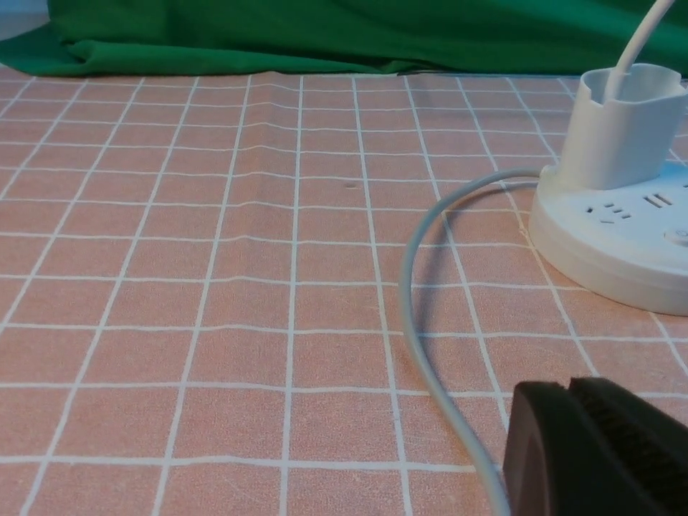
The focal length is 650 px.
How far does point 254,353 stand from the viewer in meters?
0.314

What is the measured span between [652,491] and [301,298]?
0.272 meters

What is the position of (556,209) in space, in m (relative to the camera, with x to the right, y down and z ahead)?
(0.122, -0.028, 0.379)

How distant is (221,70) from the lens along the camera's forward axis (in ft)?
1.962

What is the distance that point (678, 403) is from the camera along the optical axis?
11.88 inches

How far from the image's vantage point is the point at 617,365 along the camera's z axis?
1.048 feet

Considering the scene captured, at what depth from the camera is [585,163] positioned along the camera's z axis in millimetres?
388

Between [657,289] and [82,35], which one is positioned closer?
[657,289]

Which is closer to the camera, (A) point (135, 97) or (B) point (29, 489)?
(B) point (29, 489)

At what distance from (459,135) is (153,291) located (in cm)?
28.0

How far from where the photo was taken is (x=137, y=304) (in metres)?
0.339

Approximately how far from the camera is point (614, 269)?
34.9 centimetres

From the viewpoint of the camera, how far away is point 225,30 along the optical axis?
0.604 metres

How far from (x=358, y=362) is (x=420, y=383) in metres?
0.031

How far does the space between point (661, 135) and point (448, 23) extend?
276 millimetres

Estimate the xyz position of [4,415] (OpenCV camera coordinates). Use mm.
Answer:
(-148, 69, 277)

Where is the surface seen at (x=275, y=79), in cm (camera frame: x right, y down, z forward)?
(-6.3, -16.4, 59.4)

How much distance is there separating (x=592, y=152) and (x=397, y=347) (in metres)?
0.169

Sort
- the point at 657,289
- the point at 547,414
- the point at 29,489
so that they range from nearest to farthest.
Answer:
the point at 547,414 → the point at 29,489 → the point at 657,289

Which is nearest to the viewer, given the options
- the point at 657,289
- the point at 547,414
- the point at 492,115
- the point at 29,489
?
the point at 547,414

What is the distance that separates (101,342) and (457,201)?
24.3cm

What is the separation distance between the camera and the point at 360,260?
37.8 cm

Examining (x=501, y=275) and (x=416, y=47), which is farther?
(x=416, y=47)
